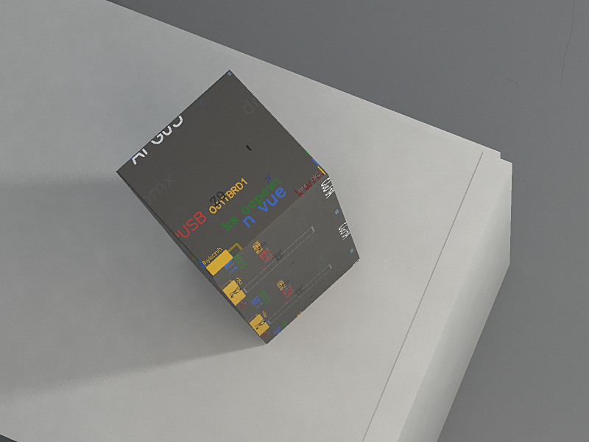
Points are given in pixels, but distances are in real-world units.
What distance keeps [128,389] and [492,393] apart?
376mm

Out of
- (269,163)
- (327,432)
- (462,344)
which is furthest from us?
(462,344)

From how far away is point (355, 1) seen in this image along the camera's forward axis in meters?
1.487

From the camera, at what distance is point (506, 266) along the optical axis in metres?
1.410

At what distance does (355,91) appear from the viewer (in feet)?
4.834

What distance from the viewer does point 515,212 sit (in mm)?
1444

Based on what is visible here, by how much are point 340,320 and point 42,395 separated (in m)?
0.173

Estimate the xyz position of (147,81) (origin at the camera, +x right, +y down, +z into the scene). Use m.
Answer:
(-0.085, -0.081, 1.160)

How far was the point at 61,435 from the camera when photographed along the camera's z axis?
1124 mm

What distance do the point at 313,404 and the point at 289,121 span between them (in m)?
0.162

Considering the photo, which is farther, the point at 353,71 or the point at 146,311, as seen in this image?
the point at 353,71

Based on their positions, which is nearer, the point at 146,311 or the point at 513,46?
the point at 146,311

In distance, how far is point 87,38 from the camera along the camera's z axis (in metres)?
1.169

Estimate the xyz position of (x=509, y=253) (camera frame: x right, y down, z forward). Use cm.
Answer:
(15.0, 2.2, 139.4)

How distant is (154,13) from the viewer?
150.1cm

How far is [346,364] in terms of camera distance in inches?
43.92
